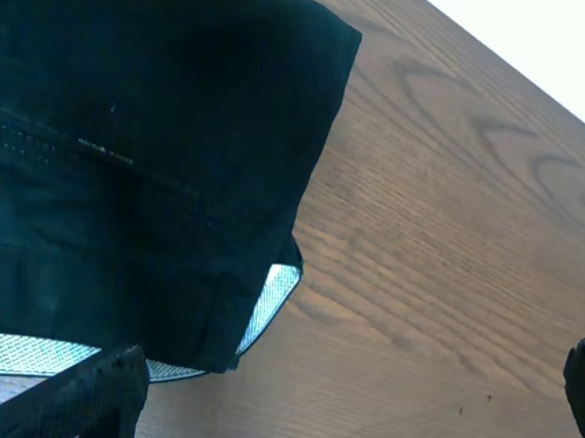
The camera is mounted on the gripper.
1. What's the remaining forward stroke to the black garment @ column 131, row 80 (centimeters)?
17.4 cm.
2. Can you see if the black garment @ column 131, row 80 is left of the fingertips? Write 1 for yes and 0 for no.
1
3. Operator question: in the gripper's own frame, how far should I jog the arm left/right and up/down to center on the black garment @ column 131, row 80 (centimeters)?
12.3 cm to the left; 2.7 cm up.
